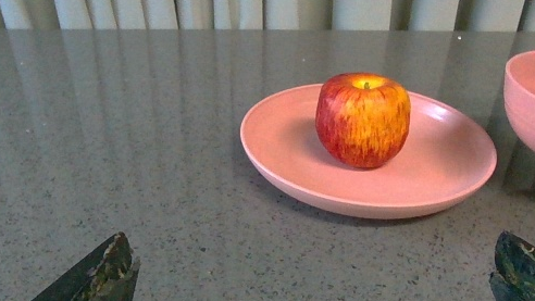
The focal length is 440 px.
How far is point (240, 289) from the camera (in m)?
0.238
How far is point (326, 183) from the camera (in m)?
0.321
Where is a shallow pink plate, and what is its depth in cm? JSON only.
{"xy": [446, 160], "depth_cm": 34.0}
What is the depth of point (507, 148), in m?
0.378
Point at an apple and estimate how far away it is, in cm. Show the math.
Location: (364, 108)
Edges: (315, 120), (409, 120)
Size in pixels = 409 − 315 = 94 px
Physical size ≈ 6.8 cm
Depth = focal length × physical size / size in pixels = 440 × 6.8 / 94 = 31.8 cm
